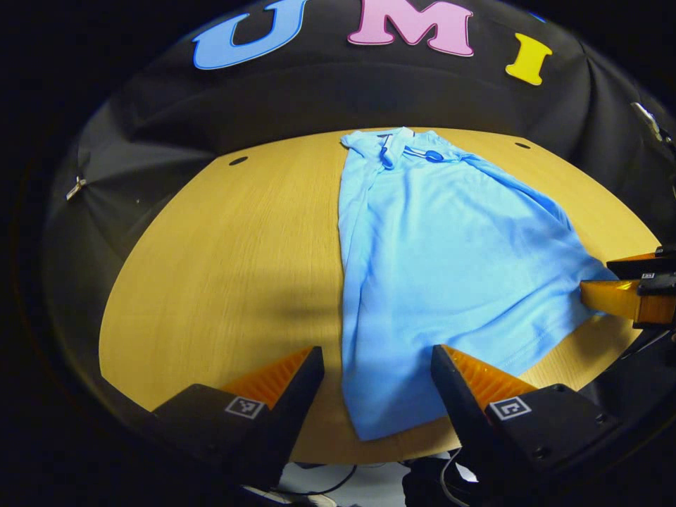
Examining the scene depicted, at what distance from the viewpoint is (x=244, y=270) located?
22.3cm

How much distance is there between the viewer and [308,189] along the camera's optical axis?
0.326 meters

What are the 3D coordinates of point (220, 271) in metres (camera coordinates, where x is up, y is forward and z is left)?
(-0.021, 0.227, 0.131)

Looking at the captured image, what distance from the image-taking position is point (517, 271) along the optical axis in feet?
0.525

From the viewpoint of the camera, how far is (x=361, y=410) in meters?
0.111

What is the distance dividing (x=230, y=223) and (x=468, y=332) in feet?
1.026

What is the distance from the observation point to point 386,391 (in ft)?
0.386

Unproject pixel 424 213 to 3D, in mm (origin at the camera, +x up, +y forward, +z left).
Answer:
(52, 239, -96)

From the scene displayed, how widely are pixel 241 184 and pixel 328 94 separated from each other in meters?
0.359

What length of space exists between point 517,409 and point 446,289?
130 mm

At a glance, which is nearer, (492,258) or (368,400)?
(368,400)

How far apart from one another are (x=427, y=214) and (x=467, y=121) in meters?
0.596

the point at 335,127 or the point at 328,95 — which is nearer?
the point at 328,95

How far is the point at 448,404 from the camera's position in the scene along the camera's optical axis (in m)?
0.083

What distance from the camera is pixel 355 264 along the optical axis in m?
0.200

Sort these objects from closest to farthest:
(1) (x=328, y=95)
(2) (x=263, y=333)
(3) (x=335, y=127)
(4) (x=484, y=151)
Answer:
1. (2) (x=263, y=333)
2. (4) (x=484, y=151)
3. (1) (x=328, y=95)
4. (3) (x=335, y=127)

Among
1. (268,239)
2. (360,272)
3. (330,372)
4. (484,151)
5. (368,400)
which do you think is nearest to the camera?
(368,400)

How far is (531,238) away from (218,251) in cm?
36.3

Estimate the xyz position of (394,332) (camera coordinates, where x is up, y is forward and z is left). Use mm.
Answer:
(-63, 148, -38)

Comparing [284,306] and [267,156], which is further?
[267,156]

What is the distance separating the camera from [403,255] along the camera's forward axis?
20.0cm

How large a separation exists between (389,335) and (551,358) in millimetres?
137

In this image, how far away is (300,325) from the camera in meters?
0.168
